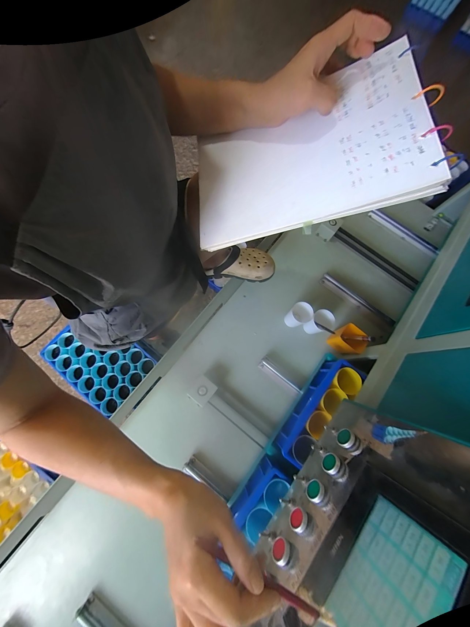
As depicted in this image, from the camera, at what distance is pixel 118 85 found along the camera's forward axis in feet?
0.610

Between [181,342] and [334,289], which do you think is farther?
[334,289]

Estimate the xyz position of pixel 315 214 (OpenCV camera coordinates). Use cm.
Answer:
(10.3, -12.6, 28.3)

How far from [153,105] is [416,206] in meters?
1.072

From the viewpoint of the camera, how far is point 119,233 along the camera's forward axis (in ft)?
0.745

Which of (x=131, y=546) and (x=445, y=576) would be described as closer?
(x=445, y=576)

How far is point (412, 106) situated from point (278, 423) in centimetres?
68.2

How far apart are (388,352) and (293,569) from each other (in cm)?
44.1

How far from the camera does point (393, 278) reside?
78.7cm

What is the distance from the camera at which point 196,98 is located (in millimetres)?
312

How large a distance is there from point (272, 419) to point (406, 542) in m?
0.437

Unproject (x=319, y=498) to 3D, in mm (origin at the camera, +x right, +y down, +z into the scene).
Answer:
(120, 263, 318)

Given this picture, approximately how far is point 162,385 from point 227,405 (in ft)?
0.658

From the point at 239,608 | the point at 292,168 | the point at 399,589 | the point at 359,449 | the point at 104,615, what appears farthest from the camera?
the point at 104,615

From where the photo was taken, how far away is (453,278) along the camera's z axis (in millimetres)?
621

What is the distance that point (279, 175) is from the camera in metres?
0.303

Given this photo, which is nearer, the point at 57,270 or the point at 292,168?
the point at 57,270

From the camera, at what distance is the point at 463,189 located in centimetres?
75.2

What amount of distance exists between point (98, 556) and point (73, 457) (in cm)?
57.2

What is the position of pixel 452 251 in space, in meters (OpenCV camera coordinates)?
(0.560, -0.160, 0.575)

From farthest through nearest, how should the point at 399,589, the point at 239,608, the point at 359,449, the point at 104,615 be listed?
the point at 104,615 > the point at 359,449 > the point at 399,589 > the point at 239,608

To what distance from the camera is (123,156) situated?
0.212 metres

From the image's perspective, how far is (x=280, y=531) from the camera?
0.340 m
